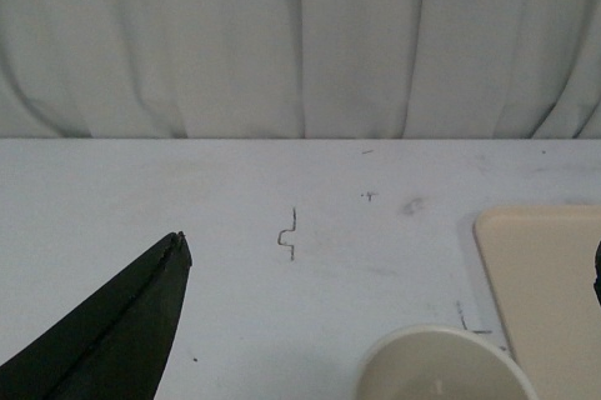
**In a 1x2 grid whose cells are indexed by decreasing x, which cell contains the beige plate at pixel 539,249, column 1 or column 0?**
column 0

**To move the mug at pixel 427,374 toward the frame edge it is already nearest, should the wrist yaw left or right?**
left

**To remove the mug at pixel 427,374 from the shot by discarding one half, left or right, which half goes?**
right

